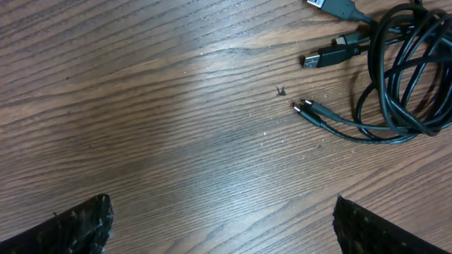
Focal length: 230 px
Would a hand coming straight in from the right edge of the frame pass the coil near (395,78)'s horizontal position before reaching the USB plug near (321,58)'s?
Yes.
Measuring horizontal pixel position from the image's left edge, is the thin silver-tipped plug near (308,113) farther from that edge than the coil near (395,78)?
No.
